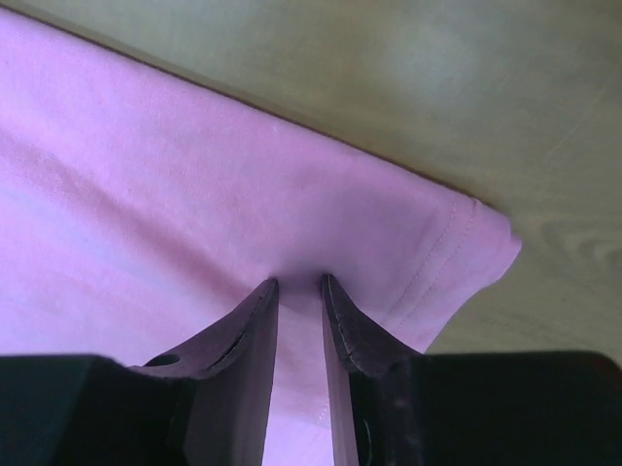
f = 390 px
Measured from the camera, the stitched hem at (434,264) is 14.0 centimeters away.
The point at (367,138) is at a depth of 12.3 centimeters.
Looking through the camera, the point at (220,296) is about 15.3 centimeters away.
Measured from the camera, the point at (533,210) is 13.2 centimeters away.
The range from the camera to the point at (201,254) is 14.6 centimeters.
